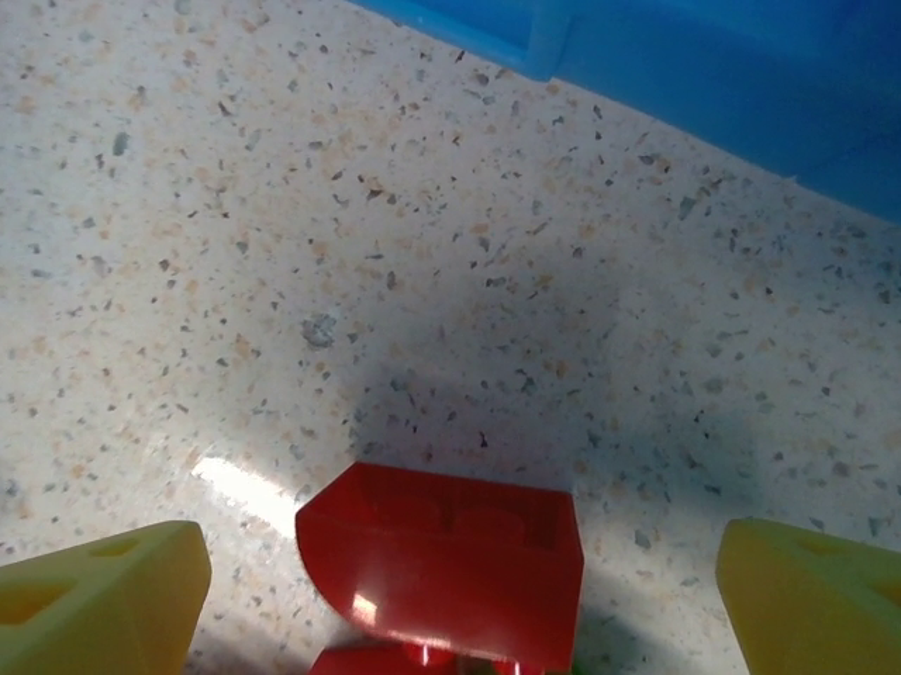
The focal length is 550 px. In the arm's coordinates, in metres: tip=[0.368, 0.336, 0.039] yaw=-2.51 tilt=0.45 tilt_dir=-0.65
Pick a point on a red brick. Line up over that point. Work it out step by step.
Red brick: pixel (444, 556)
Where the gripper would land: (460, 547)
Gap right in the picture ≈ -0.002 m
Gap up in the picture ≈ 0.000 m
Picture right, in the arm's axes = (cos(yaw), sin(yaw)) = (cos(-2.51), sin(-2.51)) = (-0.807, -0.590)
Picture up, in the arm's axes = (-sin(yaw), cos(yaw)) = (0.590, -0.807)
Move = gap right × picture right + gap up × picture up = -0.002 × (-0.807, -0.590) + 0.000 × (0.590, -0.807) = (0.002, 0.001) m
Goal = tip + move = (0.368, 0.336) + (0.002, 0.001) = (0.370, 0.337) m
Length of the move = √(0.002² + 0.001²) = 0.002 m
Lined up already (within 0.02 m)? 0.002 < 0.02, so yes
